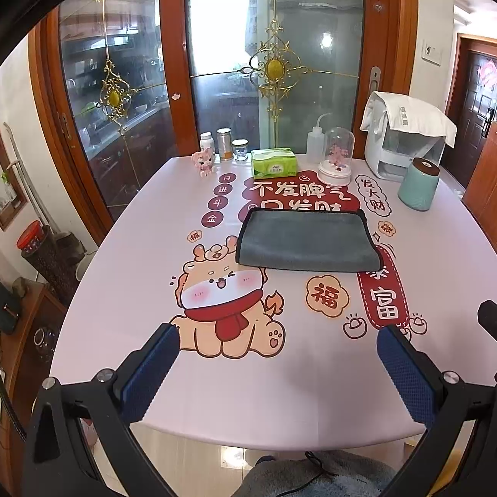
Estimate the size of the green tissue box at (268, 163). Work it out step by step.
Real span ≈ 13.6 cm
Edge pixels: (251, 165), (297, 161)
Span in the image = √((297 − 251)² + (165 − 161)²) = 46 px
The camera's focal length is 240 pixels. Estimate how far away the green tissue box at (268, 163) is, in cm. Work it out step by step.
Depth = focal length × real span / span in the image = 240 × 13.6 / 46 = 71.0 cm
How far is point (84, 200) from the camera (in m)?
0.985
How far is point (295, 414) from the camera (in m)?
0.287
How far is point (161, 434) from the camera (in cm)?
74.1
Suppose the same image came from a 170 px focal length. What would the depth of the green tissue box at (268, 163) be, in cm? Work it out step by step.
Depth = focal length × real span / span in the image = 170 × 13.6 / 46 = 50.3 cm
